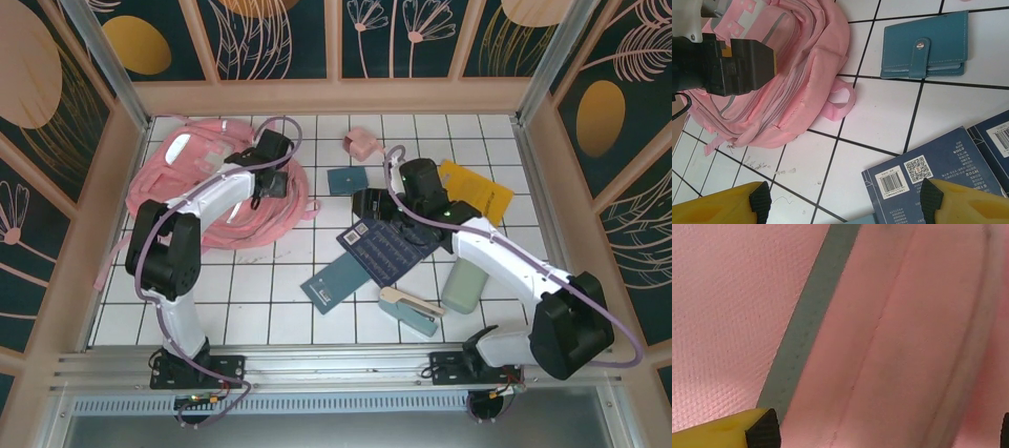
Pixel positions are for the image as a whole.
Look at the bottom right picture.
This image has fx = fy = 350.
Relative to my fingertips, how far to the side is the pink fabric at (912, 291)? [centimeters]
Answer:
0.8 centimeters to the right
Teleop question: on the wrist feed, do I drive up or down to aim at the pink fabric at (912, 291)?
Answer:
up
What is the projected distance from the fingertips to the pink fabric at (912, 291) along the approach direction? [centimeters]
Answer:
~4.0 centimeters
